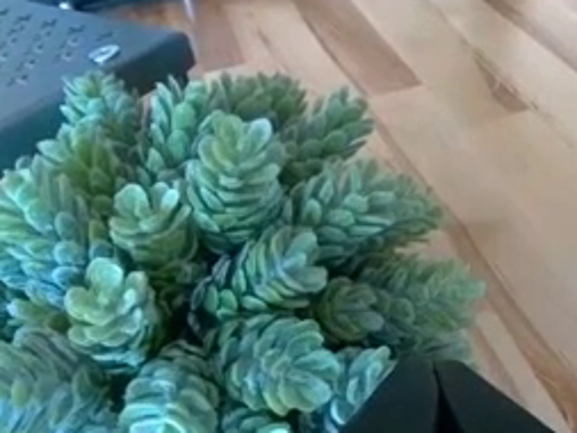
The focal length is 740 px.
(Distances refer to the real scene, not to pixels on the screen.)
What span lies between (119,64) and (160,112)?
0.059 meters

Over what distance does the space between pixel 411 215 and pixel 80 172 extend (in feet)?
0.255

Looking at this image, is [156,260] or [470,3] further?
[470,3]

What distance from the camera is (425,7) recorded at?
0.624 metres

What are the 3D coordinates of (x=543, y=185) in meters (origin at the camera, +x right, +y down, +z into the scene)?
(0.137, -0.016, 0.385)

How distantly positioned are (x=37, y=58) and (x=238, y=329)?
13.5 centimetres

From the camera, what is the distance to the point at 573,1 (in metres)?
0.580

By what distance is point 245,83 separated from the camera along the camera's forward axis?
0.684ft

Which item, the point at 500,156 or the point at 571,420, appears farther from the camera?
the point at 500,156

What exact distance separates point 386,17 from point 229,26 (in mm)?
142

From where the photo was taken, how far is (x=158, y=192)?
0.562ft

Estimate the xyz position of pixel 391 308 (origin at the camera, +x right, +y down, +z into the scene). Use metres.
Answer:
(0.025, 0.023, 0.178)

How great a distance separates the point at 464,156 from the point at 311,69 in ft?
0.580

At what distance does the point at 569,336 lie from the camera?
0.296 m

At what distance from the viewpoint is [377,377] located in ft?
0.504

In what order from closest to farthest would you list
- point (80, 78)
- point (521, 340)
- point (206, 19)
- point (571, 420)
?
point (80, 78), point (571, 420), point (521, 340), point (206, 19)

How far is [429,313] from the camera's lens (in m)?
0.179

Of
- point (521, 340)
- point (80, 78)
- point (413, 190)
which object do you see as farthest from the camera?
point (521, 340)

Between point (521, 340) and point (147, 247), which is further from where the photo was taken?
point (521, 340)

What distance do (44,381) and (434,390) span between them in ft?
0.300

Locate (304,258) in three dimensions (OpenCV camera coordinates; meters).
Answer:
(0.004, 0.010, 0.163)

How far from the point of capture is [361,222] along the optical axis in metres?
0.171

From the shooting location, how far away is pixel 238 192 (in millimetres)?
160
